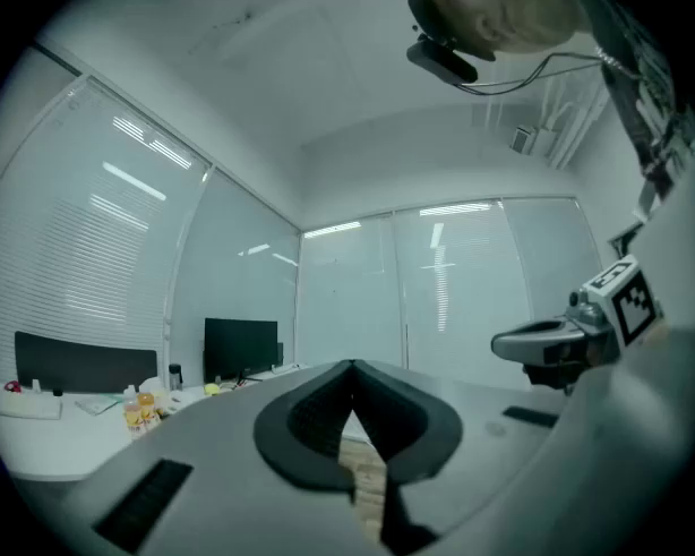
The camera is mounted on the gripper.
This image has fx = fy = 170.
<question>Which one's nearer, point (312, 359) or point (377, 150)?
(1) point (377, 150)
(2) point (312, 359)</question>
<answer>2</answer>
<question>Estimate the distance between the camera and point (257, 137).
(1) 0.79 m
(2) 1.35 m
(3) 0.46 m
(4) 2.33 m</question>
<answer>2</answer>
<question>Estimate depth: point (414, 168).
(1) 2.63 m
(2) 1.86 m</question>
<answer>2</answer>
<question>How far into the scene is point (222, 181), counting from the camera?
(1) 1.08 m
(2) 0.34 m
(3) 1.92 m
(4) 0.61 m</question>
<answer>1</answer>
<question>What is the distance between the camera and point (362, 216)?
(1) 1.90 m
(2) 3.82 m
(3) 0.94 m</question>
<answer>1</answer>
<question>Depth reading at point (445, 285)?
(1) 3.01 m
(2) 1.46 m</question>
<answer>2</answer>
